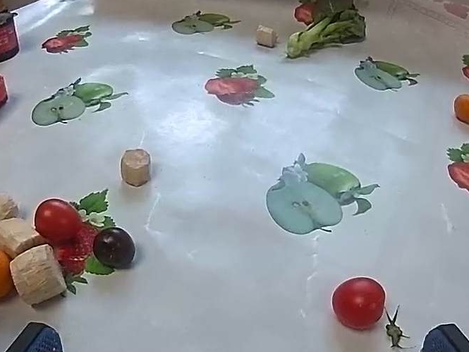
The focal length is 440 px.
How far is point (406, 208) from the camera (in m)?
0.344
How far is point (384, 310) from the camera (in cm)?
27.2
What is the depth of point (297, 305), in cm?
27.3
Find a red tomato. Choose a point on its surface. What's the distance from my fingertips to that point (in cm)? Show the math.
Where the fingertips would meet: at (243, 321), depth ≈ 12.9 cm
Red tomato: at (357, 302), depth ≈ 25.1 cm
Forward = object depth - fingertip depth = 25.1 - 12.9 = 12.2 cm
Right of the fingertips ≈ 7.0 cm
Down from the fingertips ≈ 2.4 cm
Total distance = sqrt(forward^2 + right^2 + down^2) = sqrt(12.2^2 + 7.0^2 + 2.4^2) = 14.3 cm
